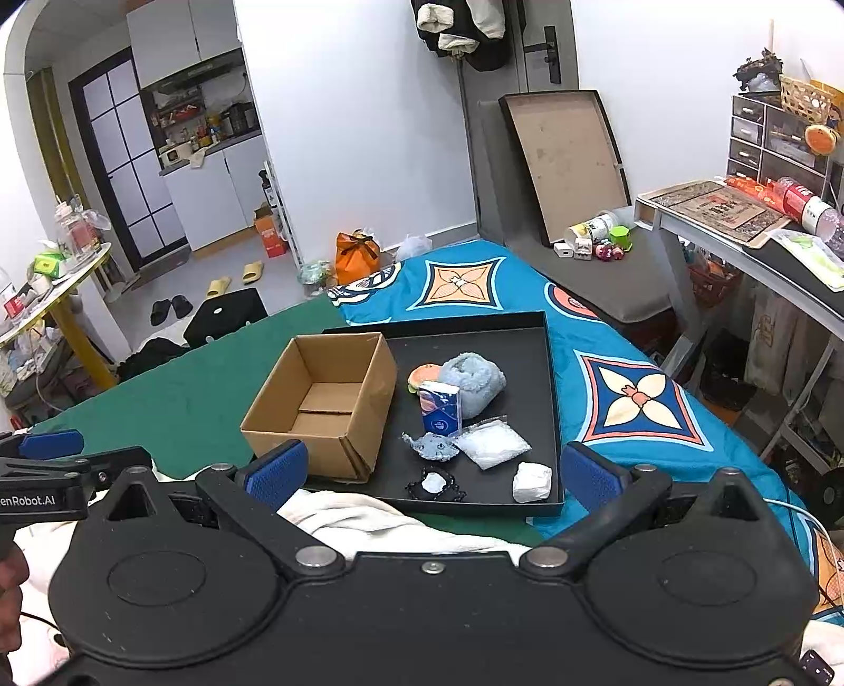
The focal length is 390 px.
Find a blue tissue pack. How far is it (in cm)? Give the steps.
Position in the image: (438, 399)
Edge pixels: (421, 409), (460, 407)
Size in pixels = √((460 − 421)² + (409 − 407)²) = 39 px
True size ≈ 5.1 cm
Distance = focal length × true size ÷ size in pixels = 390 × 5.1 ÷ 39 = 51.0 cm
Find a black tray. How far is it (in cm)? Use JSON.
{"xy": [514, 341], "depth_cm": 64.2}
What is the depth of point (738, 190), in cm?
50.5
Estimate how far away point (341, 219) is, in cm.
169.0
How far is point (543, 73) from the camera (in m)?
1.060
